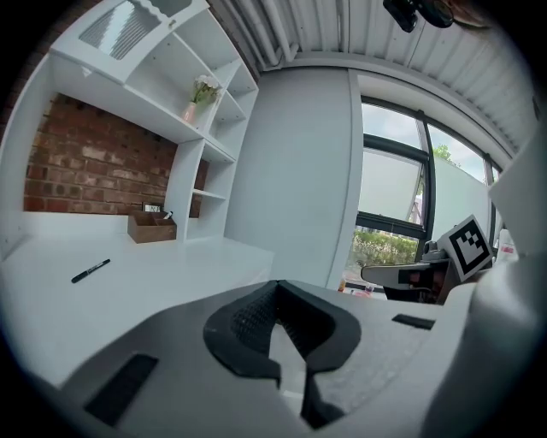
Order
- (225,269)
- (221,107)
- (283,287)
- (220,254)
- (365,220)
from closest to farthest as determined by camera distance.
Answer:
1. (283,287)
2. (225,269)
3. (220,254)
4. (221,107)
5. (365,220)

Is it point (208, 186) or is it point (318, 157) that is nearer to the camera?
point (208, 186)

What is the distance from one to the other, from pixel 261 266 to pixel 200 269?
248 mm

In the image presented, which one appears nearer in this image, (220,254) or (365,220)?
(220,254)

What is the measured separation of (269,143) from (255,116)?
40.6cm

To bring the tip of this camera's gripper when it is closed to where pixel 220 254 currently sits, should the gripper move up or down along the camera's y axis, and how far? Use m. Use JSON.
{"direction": "down", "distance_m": 0.107}

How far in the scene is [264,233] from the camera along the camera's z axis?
1.047 m

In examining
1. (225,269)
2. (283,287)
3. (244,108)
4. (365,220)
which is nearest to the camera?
(283,287)

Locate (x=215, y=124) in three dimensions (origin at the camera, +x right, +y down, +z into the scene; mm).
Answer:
(-444, -705, 796)

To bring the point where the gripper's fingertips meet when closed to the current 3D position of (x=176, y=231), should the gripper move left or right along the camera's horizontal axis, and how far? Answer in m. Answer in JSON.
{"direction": "left", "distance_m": 0.490}

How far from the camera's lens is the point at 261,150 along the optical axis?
107.1cm

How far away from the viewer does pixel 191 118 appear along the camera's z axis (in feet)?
1.455

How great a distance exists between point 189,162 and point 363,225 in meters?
1.406

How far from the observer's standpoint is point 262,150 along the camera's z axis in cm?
106.8

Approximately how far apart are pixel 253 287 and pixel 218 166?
89.8 centimetres

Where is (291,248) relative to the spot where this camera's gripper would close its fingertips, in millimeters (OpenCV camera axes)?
(117, 183, 875)

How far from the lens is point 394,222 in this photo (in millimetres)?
991

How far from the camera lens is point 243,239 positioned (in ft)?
3.628

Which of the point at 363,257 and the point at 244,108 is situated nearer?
the point at 244,108

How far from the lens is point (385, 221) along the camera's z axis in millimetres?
1018

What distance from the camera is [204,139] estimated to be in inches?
20.35

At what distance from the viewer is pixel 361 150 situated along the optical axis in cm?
84.9

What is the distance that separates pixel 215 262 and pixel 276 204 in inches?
26.62

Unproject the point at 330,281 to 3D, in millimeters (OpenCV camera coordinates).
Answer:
(423, 481, 887)

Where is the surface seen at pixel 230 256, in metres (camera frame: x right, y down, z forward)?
(-0.197, 0.168, 0.541)

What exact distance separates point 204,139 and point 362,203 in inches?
55.92

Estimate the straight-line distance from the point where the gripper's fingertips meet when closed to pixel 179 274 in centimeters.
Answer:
36.5
